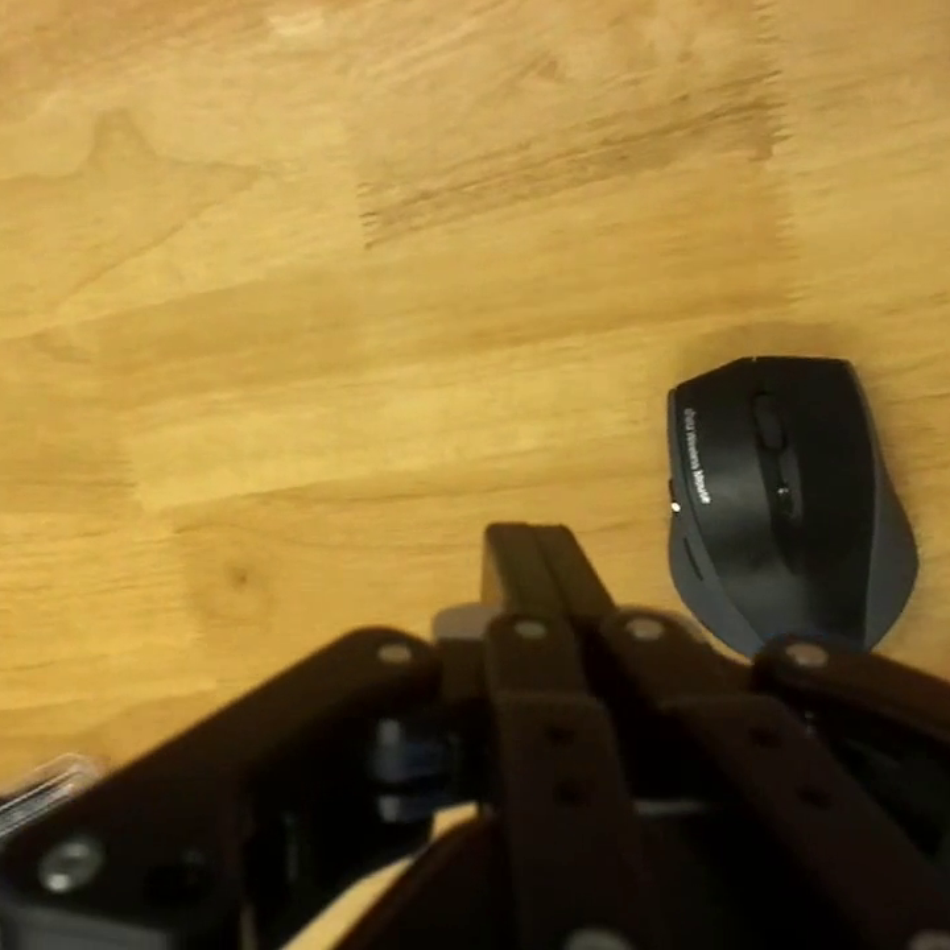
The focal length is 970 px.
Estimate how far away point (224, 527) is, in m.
0.376
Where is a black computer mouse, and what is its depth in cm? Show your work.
Location: (792, 532)
Edges: (672, 510), (897, 498)
Apparent span = √((897 − 672)² + (510 − 498)²) = 225 px
Real span ≈ 6.5 cm
Distance from the camera = focal length × real span / apparent span = 970 × 6.5 / 225 = 28.0 cm
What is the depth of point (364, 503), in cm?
35.7
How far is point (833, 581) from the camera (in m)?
0.292
